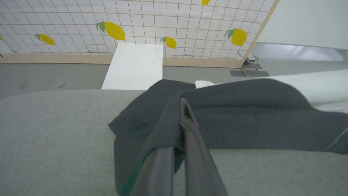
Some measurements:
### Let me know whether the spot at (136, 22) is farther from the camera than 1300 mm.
no

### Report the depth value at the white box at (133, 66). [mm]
566 mm

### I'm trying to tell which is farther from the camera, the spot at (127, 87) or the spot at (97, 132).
the spot at (127, 87)

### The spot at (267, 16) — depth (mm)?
574 mm

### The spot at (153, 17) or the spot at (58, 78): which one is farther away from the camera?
the spot at (58, 78)

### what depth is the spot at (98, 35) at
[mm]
616 mm

